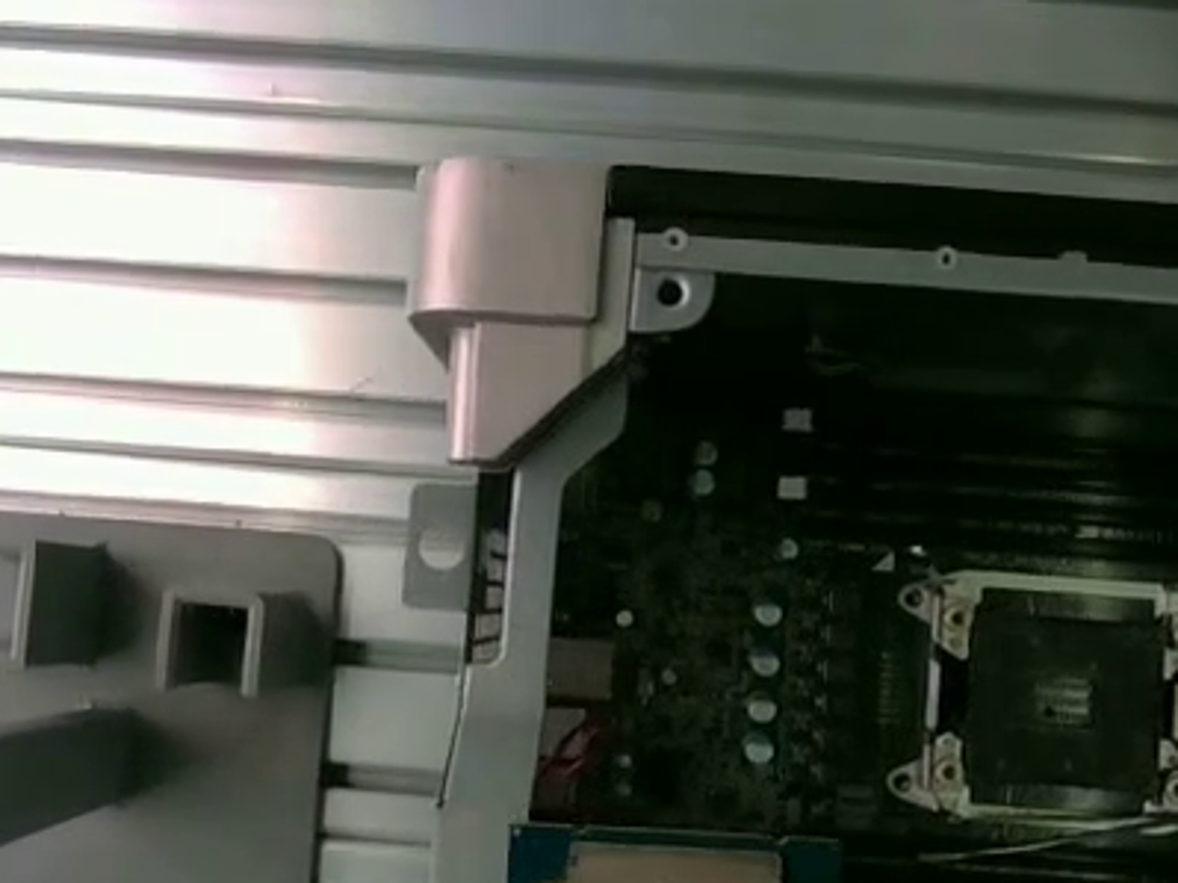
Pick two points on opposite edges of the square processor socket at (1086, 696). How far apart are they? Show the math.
Actual size ≈ 7.3 cm
Edge pixels: (931, 691), (1176, 700)
Apparent size = sqrt((1176 - 931)^2 + (700 - 691)^2) = 245 px
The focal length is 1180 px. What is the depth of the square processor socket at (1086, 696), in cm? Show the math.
Depth = focal length * actual size / apparent size = 1180 * 7.3 / 245 = 35.2 cm
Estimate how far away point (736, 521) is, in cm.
35.9
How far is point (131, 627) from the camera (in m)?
0.378
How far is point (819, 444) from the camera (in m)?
0.357
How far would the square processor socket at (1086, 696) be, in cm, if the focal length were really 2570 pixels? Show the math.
Depth = focal length * actual size / apparent size = 2570 * 7.3 / 245 = 76.6 cm
